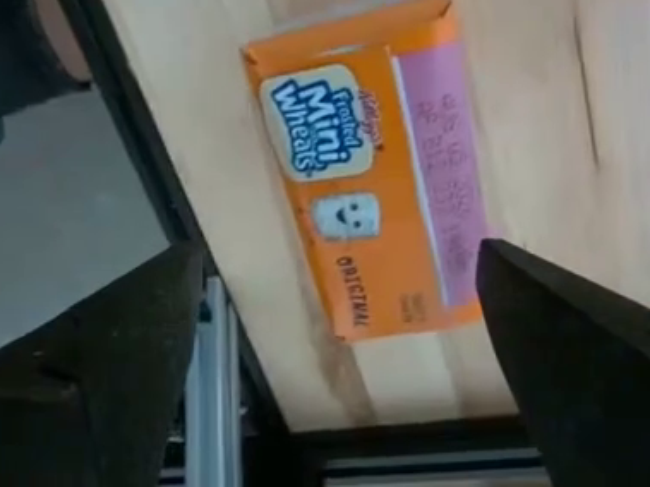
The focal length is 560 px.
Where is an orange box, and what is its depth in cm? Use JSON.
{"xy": [359, 78], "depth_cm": 10.8}
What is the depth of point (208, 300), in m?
0.289
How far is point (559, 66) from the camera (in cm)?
21.3
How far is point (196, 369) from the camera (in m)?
0.275
